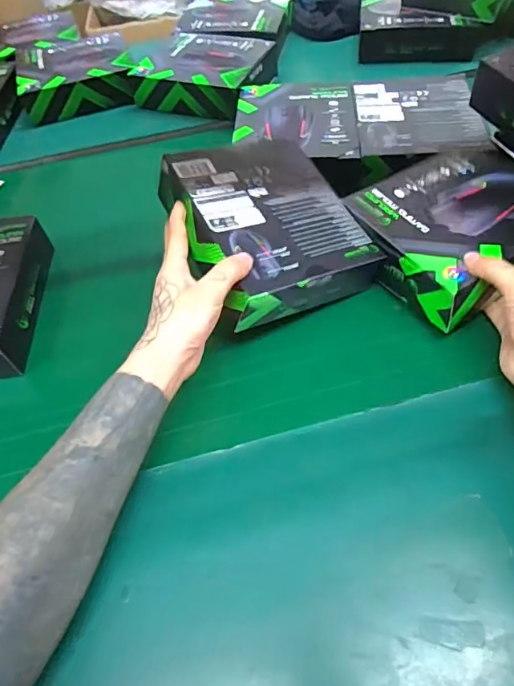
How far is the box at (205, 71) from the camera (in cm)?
76.2
